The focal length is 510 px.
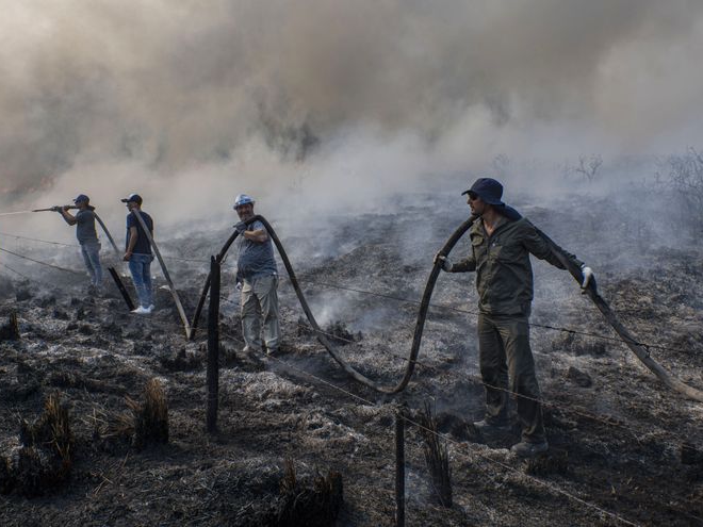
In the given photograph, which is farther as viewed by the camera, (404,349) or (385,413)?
(404,349)

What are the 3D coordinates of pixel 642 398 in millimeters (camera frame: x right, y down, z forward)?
(3049, 1426, 5720)

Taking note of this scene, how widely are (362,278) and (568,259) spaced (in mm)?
6516

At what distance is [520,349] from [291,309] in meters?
5.32

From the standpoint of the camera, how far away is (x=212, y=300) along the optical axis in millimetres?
4418

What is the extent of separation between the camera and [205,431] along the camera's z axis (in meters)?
4.43

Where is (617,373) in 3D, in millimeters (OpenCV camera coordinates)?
(3118, 1297, 6385)

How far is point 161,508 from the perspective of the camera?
11.0 ft

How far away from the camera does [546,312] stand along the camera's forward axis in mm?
8501

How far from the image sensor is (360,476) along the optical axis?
13.0ft

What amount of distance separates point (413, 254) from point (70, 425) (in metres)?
8.34

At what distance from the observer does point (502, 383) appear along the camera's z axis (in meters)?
4.73

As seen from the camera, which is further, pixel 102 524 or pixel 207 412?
pixel 207 412

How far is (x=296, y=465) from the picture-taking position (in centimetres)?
396

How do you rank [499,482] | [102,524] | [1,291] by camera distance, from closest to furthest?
[102,524], [499,482], [1,291]

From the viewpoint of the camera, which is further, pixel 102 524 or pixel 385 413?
pixel 385 413

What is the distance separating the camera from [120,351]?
6637 millimetres

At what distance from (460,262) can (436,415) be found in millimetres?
1444

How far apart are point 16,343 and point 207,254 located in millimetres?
6826

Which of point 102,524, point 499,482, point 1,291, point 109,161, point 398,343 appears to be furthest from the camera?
point 109,161

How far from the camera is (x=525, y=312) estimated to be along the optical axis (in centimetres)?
444

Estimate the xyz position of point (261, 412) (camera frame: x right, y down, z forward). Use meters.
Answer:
(-0.88, 1.45, 4.94)

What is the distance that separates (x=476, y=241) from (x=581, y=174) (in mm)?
19531
